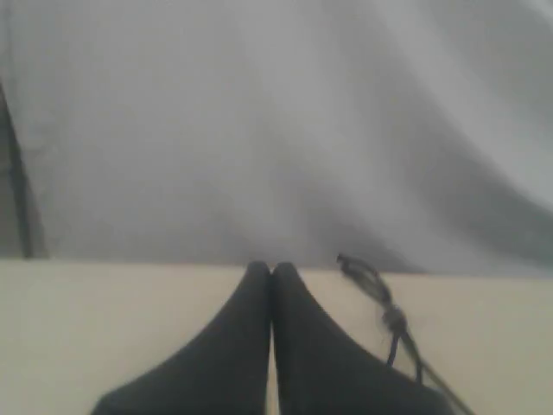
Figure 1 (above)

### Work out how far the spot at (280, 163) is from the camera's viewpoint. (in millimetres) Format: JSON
{"answer_mm": 772}

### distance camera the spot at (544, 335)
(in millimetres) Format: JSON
{"answer_mm": 630}

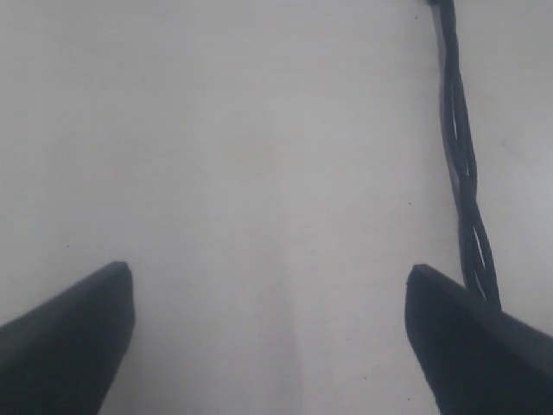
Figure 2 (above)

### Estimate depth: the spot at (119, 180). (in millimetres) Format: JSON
{"answer_mm": 267}

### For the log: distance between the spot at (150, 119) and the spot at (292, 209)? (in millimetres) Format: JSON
{"answer_mm": 114}

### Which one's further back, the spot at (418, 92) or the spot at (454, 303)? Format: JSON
{"answer": "spot at (418, 92)"}

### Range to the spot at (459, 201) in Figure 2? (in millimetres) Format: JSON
{"answer_mm": 336}

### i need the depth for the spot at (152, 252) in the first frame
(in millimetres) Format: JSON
{"answer_mm": 858}

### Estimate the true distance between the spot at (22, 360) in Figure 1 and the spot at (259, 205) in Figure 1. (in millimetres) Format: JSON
{"answer_mm": 456}

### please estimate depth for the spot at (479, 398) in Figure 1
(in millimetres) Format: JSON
{"answer_mm": 498}

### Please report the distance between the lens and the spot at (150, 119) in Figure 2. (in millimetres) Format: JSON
{"answer_mm": 288}

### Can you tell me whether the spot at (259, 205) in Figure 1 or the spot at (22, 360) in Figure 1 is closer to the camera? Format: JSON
{"answer": "spot at (22, 360) in Figure 1"}

